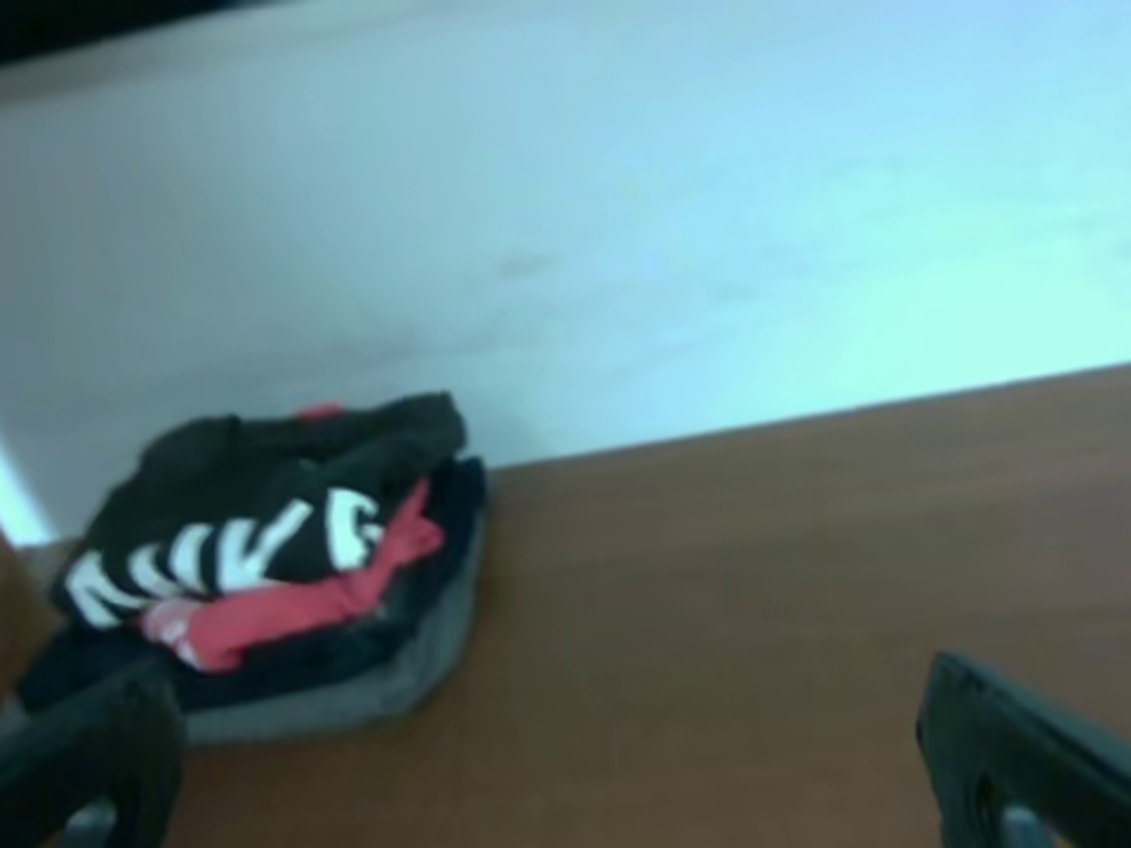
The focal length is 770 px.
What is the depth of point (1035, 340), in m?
0.608
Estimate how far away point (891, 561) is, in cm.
47.0
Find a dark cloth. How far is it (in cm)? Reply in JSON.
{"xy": [258, 502], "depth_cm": 46.3}
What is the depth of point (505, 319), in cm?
61.2
